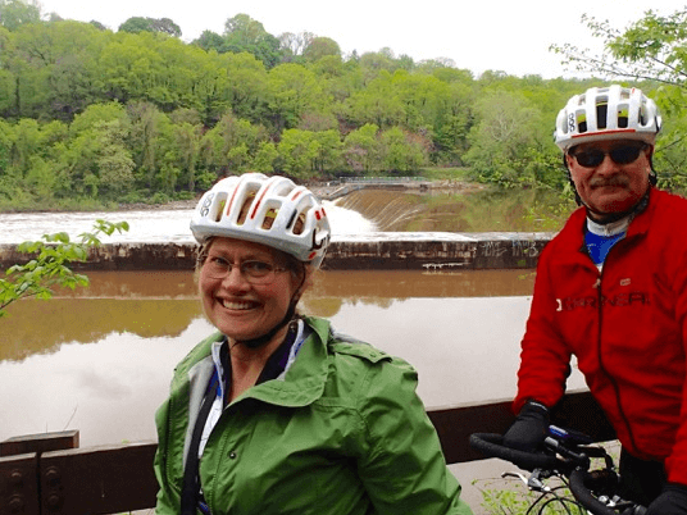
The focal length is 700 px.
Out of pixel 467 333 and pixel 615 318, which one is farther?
pixel 467 333

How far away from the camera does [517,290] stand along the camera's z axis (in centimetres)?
1922

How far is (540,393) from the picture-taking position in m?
1.92

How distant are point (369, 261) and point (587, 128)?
20318mm

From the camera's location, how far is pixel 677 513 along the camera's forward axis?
4.75ft

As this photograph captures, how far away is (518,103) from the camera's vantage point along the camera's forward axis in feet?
241

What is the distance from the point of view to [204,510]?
1441 millimetres

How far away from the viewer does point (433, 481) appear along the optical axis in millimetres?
1385

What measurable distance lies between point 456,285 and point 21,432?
43.9ft

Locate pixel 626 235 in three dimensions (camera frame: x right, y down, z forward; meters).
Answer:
(0.74, -0.06, 1.82)

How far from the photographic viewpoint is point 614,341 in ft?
5.88

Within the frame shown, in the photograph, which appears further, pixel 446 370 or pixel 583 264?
pixel 446 370

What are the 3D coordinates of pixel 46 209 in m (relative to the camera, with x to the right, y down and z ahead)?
(-22.33, -3.61, 52.97)

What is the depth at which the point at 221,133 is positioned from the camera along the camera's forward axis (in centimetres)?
7242

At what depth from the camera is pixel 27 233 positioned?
31.4 m

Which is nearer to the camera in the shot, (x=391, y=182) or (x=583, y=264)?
(x=583, y=264)

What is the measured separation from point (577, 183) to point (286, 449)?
1.12m

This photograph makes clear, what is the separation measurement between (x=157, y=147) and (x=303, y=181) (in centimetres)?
1427

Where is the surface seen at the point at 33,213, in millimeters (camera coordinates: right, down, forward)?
(-21545, -3072, 49014)

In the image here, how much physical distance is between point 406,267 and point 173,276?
7308 millimetres

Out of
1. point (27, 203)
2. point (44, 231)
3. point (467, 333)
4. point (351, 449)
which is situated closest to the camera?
point (351, 449)

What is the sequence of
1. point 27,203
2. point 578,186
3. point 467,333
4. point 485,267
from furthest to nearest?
point 27,203 → point 485,267 → point 467,333 → point 578,186

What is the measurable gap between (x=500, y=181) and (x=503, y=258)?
49.9 ft
